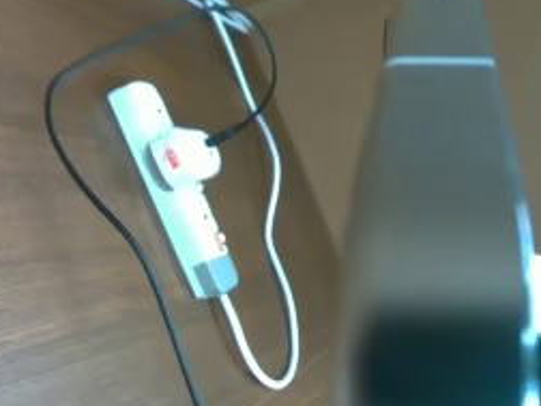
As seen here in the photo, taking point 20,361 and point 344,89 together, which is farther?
point 344,89

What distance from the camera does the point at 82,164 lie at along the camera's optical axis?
23.50 inches

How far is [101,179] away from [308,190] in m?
0.477

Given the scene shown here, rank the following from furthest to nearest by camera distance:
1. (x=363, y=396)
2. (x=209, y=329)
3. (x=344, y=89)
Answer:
(x=344, y=89), (x=209, y=329), (x=363, y=396)

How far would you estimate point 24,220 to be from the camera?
0.514m

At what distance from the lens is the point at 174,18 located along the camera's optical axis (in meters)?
0.873

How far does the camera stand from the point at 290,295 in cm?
83.2

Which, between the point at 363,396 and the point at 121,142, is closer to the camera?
the point at 363,396

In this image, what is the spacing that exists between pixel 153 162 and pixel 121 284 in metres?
0.127

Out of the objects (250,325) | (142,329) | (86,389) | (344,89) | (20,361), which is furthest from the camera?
(344,89)

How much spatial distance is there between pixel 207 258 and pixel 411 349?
1.982 feet

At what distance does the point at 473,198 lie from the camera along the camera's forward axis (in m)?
0.059

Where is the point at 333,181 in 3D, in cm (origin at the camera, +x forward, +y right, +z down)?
(106.5, 9.8, -3.2)

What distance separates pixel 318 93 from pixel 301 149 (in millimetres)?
88

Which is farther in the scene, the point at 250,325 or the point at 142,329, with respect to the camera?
the point at 250,325

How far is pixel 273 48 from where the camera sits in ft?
3.567

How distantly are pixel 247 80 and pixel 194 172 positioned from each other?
0.390 m

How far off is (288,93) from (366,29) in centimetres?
15.1

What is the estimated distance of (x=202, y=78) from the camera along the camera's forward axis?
879 millimetres

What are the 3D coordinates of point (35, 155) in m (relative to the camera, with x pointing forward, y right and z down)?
(0.551, -0.163, -0.033)

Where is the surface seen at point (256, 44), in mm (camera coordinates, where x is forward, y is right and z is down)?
(1083, -15, -236)

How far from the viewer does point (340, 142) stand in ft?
3.468

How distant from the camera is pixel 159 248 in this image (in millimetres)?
640
